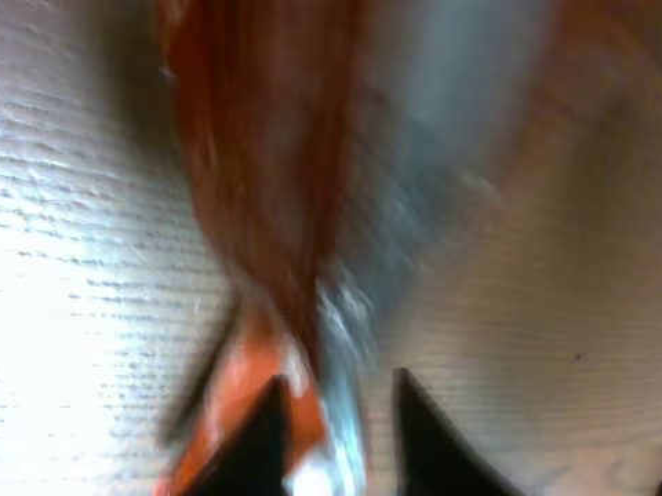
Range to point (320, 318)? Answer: around 14.3 centimetres
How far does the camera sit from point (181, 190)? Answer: around 10.8 centimetres
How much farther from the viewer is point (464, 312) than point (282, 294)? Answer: around 3.7 centimetres
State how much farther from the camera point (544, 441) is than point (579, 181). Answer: around 8.5 centimetres
